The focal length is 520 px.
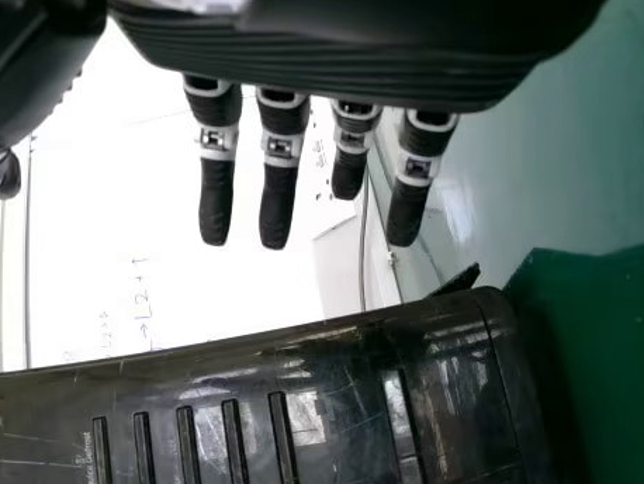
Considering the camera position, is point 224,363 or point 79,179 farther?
point 79,179

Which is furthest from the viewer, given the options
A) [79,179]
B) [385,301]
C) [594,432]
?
[79,179]

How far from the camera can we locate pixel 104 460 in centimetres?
18.0

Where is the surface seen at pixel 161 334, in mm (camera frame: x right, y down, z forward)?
(-239, 140, 742)

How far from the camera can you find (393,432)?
0.598ft

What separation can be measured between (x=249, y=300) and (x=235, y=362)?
55.1 centimetres

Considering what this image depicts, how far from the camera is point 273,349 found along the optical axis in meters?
0.20

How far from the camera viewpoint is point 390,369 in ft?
0.63

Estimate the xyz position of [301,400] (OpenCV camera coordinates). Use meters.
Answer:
(-0.008, 0.060, 0.191)

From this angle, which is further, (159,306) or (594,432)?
(159,306)

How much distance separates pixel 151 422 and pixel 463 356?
12.3 centimetres

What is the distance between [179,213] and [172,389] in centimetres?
66.5

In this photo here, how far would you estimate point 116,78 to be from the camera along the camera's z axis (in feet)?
3.18

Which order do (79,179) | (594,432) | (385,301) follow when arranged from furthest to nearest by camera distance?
(79,179) → (385,301) → (594,432)

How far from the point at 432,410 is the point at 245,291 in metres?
0.59

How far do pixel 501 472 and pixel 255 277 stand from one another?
1.999 feet

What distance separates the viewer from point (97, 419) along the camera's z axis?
7.39 inches

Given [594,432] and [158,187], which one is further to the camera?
[158,187]

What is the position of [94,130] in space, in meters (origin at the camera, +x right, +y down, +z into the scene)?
(-0.445, -0.213, 0.931)

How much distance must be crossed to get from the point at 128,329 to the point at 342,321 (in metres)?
0.62

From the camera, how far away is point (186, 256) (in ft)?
2.59

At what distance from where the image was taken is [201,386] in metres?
0.20

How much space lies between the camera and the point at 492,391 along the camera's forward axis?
18.4cm
